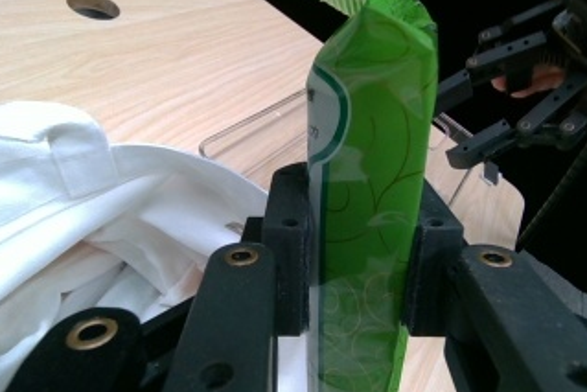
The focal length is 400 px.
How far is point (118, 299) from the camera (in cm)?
23.2
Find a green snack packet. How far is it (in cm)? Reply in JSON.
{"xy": [374, 74], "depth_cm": 7.0}
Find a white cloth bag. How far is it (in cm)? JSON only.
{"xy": [78, 221], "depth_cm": 20.1}
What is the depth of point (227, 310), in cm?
6.2
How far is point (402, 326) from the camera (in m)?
0.094
